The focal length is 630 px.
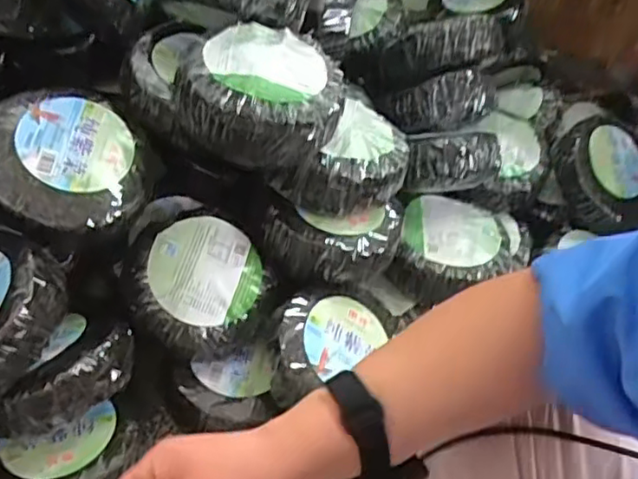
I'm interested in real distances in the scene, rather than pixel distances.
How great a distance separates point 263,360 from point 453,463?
0.41m

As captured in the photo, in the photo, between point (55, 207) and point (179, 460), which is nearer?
point (179, 460)

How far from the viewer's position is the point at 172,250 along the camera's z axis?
0.80 meters

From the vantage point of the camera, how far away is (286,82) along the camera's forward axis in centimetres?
71.1

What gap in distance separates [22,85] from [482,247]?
0.69 metres

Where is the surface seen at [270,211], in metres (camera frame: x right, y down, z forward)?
(-0.064, -0.037, 0.837)

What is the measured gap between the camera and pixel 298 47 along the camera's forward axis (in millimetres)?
769

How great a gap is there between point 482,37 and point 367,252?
1.344 ft

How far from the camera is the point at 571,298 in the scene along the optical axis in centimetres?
37.1

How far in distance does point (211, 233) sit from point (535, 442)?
0.51m

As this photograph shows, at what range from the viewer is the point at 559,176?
1.08 m

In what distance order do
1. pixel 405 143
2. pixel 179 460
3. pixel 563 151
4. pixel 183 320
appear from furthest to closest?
pixel 563 151 → pixel 405 143 → pixel 183 320 → pixel 179 460

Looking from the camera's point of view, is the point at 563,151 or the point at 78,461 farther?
the point at 563,151

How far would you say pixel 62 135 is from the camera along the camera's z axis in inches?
29.77

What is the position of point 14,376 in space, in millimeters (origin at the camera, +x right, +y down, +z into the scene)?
(-325, 146, 672)

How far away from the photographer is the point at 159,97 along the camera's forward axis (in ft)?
2.54

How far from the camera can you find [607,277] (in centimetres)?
35.9

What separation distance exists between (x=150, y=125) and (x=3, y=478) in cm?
45.1

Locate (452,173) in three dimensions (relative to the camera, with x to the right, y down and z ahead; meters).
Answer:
(0.192, -0.095, 0.902)

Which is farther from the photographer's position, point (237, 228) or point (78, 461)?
point (237, 228)

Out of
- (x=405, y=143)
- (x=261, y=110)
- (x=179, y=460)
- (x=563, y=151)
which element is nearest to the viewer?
(x=179, y=460)

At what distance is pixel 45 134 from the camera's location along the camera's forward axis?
2.463 ft

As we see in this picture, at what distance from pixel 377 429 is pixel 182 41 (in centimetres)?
64.5
